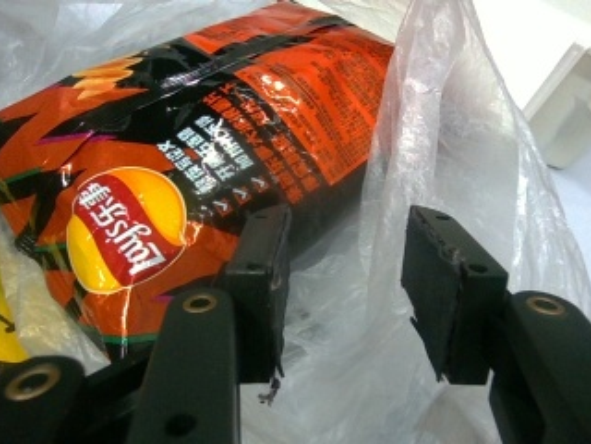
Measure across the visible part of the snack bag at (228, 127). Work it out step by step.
Real span ≈ 17.7 cm
Opposite edges: (26, 253), (375, 37)
Span in pixels = sqrt((375 - 26)^2 + (253 - 37)^2) = 410 px
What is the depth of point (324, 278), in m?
0.19
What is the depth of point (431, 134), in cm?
12.2
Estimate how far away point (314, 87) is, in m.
0.17
